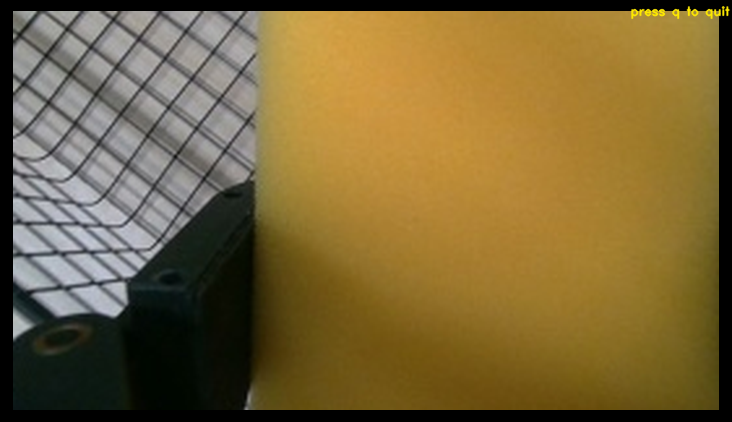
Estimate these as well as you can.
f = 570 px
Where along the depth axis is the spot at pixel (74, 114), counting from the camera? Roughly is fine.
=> roughly 22 centimetres
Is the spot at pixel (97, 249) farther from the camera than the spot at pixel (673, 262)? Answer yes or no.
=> yes
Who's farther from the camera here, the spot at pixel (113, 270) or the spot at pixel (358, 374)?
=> the spot at pixel (113, 270)
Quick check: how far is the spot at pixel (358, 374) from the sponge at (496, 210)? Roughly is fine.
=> roughly 3 centimetres
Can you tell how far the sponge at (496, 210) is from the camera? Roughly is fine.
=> roughly 7 centimetres
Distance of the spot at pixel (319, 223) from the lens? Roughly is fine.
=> roughly 8 centimetres
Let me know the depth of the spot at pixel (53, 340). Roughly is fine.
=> roughly 7 centimetres
